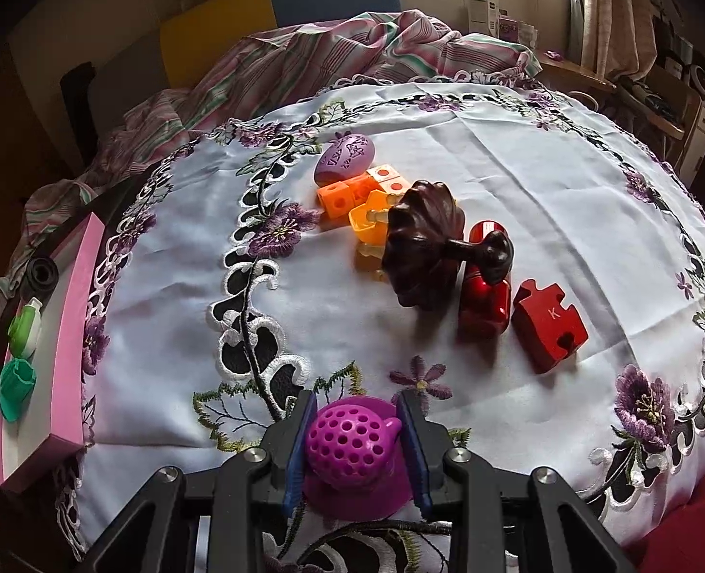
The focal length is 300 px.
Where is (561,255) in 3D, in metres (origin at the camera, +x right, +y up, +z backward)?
(0.138, 0.025, -0.162)

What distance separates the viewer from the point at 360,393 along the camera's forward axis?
0.424 feet

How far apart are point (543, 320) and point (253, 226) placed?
0.666ft

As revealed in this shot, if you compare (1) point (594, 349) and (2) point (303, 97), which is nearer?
(1) point (594, 349)

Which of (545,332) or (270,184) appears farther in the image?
(270,184)

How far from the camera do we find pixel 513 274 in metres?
0.159

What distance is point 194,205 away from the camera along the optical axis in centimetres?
25.6

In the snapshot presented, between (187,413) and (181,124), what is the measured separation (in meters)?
0.644

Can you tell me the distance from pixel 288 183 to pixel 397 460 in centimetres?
23.0

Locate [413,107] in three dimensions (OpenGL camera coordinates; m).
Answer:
(0.074, 0.227, -0.321)

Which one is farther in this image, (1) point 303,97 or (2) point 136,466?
(1) point 303,97

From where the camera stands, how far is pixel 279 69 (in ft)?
1.525

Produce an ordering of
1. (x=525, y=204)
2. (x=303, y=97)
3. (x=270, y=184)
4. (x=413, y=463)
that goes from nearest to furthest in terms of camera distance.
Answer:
1. (x=413, y=463)
2. (x=525, y=204)
3. (x=270, y=184)
4. (x=303, y=97)

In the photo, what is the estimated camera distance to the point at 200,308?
0.175 meters

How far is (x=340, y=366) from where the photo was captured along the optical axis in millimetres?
140

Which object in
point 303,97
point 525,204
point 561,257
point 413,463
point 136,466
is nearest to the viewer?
point 413,463

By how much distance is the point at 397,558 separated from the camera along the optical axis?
0.080 m

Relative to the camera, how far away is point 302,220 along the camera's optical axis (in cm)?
21.2

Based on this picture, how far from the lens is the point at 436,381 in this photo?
127 mm

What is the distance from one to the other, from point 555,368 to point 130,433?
239 millimetres

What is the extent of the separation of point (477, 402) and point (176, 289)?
0.204m

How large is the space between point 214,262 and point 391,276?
5.43 inches

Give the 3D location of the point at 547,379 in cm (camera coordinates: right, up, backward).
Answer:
(9.4, -4.2, -11.7)
